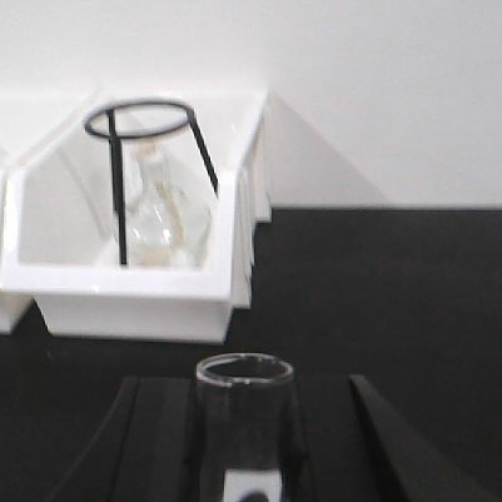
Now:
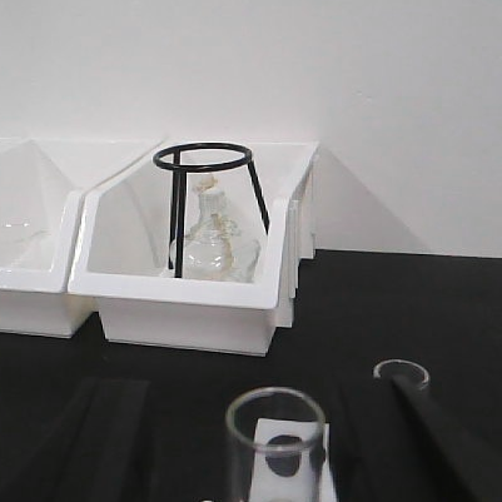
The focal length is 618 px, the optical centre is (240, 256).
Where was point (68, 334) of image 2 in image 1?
[6, 330]
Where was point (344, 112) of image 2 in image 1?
[296, 57]
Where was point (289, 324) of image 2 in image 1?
[247, 304]
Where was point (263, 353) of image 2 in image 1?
[221, 340]
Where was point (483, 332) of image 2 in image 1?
[449, 297]
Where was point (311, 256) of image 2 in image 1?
[267, 218]
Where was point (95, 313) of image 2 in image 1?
[35, 304]
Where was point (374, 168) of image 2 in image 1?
[331, 117]
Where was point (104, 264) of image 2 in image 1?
[39, 251]
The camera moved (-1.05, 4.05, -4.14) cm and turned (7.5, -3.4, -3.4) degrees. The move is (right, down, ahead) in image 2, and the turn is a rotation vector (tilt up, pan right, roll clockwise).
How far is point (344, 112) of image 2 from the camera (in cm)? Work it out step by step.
Same point in image 1: (296, 57)
Lens distortion: small
Corrected for the turn = (296, 57) rotated by (-7.5, 3.4, 3.4) degrees = (340, 147)
Parallax in y = 147 − 112 = 35 px
Pixels from centre = 147 − 256 = -109 px
Depth = (focal length × move down − pixels from centre × move ahead) ÷ parallax = (618 × 4.05 − (-109) × (-4.14)) ÷ 35 = (2502.9 − 451.26) ÷ 35 = 2051.64 ÷ 35 = 58.6 cm
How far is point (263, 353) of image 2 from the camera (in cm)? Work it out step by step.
Same point in image 1: (221, 340)
Lens distortion: small
Corrected for the turn = (221, 340) rotated by (-7.5, 3.4, 3.4) degrees = (250, 424)
Parallax in y = 424 − 353 = 71 px
Pixels from centre = 424 − 256 = 168 px
Depth = (focal length × move down − pixels from centre × move ahead) ÷ parallax = (618 × 4.05 − 168 × (-4.14)) ÷ 71 = (2502.9 − (-695.52)) ÷ 71 = 3198.42 ÷ 71 = 45.0 cm
